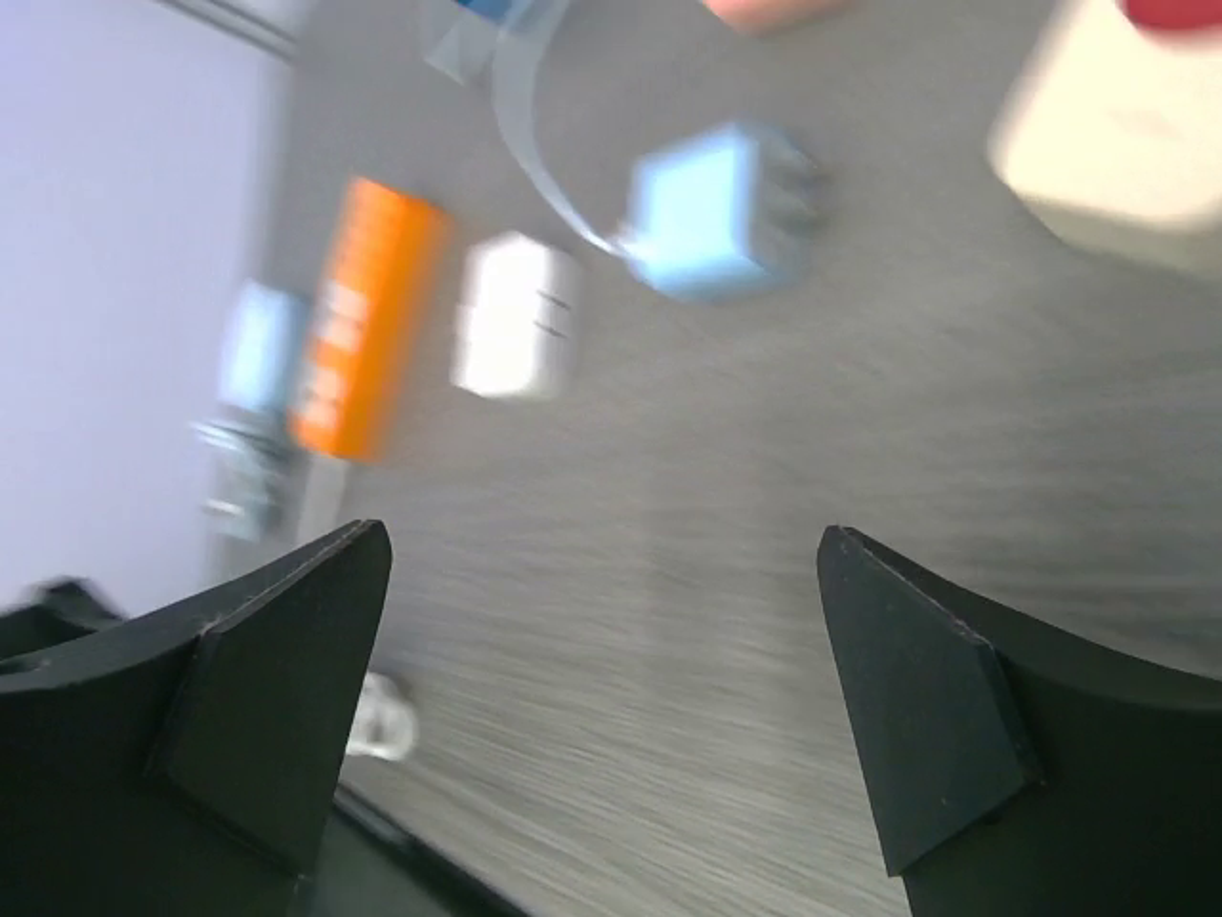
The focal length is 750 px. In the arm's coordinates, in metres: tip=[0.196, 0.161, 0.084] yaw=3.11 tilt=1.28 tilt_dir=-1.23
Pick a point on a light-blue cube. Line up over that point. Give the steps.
Light-blue cube: pixel (722, 209)
Spot straight below the gripper: (829, 568)
Gap right in the picture ≈ -0.008 m
Gap up in the picture ≈ 0.099 m
Picture right, in the arm's axes = (cos(yaw), sin(yaw)) = (cos(3.11), sin(3.11)) = (-1.000, 0.032)
Picture up, in the arm's axes = (-sin(yaw), cos(yaw)) = (-0.032, -1.000)
Move = gap right * picture right + gap up * picture up = -0.008 * (-1.000, 0.032) + 0.099 * (-0.032, -1.000) = (0.005, -0.099) m
Target = tip + move = (0.196, 0.161) + (0.005, -0.099) = (0.201, 0.062) m
Length of the move = sqrt(0.005^2 + (-0.099)^2) = 0.099 m
Lined up to begin with (within 0.02 m)? 0.099 >= 0.02, so no
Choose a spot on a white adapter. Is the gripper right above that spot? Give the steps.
White adapter: pixel (520, 287)
Spot straight below the gripper: (829, 568)
Gap right in the picture ≈ -0.130 m
Gap up in the picture ≈ 0.123 m
Picture right, in the arm's axes = (cos(yaw), sin(yaw)) = (cos(3.11), sin(3.11)) = (-1.000, 0.032)
Picture up, in the arm's axes = (-sin(yaw), cos(yaw)) = (-0.032, -1.000)
Move = gap right * picture right + gap up * picture up = -0.130 * (-1.000, 0.032) + 0.123 * (-0.032, -1.000) = (0.126, -0.127) m
Target = tip + move = (0.196, 0.161) + (0.126, -0.127) = (0.322, 0.034) m
Length of the move = sqrt(0.126^2 + (-0.127)^2) = 0.179 m
Lined up (within 0.02 m)? 0.179 >= 0.02, so no
